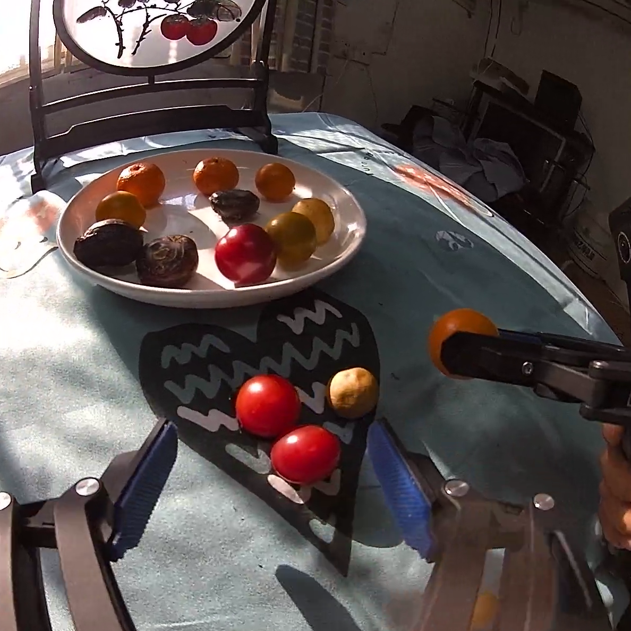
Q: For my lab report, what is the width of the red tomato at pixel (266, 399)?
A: 3.0 centimeters.
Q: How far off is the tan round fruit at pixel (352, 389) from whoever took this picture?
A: 16.0 centimeters.
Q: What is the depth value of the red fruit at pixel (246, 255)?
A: 19.6 centimeters.
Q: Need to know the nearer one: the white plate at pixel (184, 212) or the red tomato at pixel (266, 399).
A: The red tomato.
